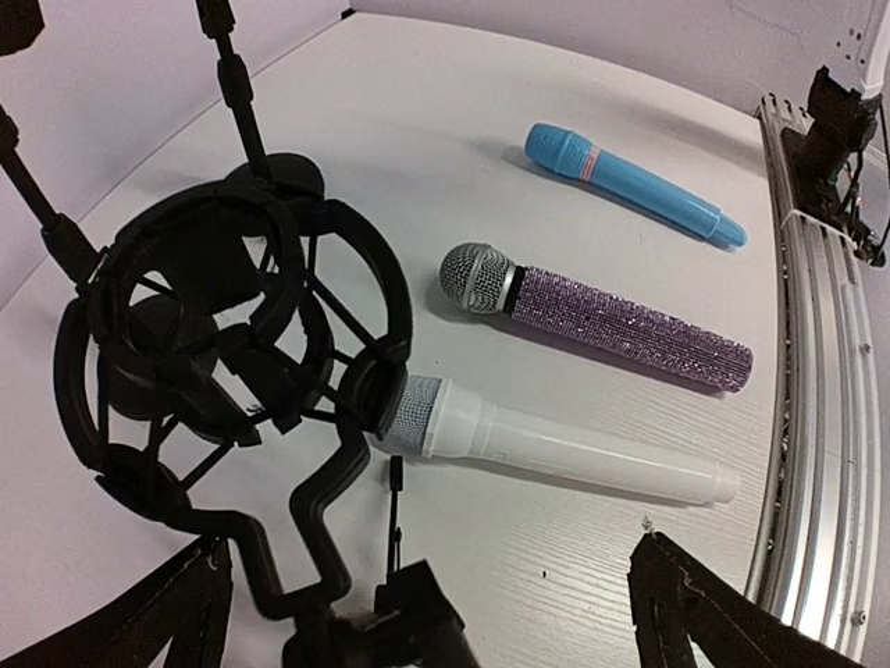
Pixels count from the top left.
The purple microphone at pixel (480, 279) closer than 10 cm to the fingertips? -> No.
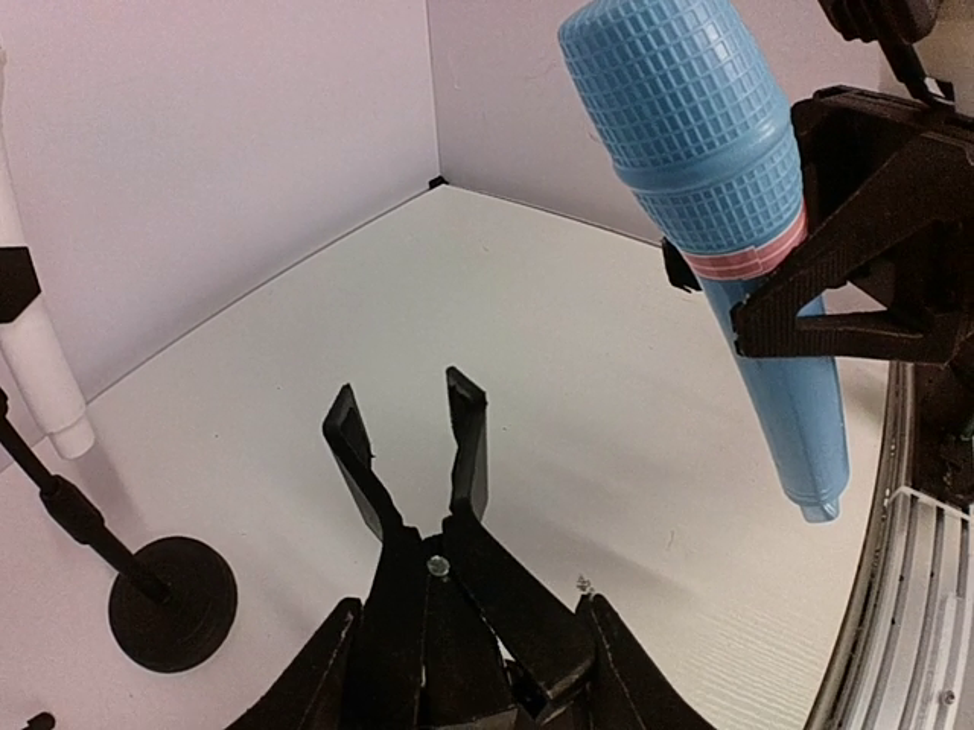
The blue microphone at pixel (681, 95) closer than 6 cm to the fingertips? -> No.
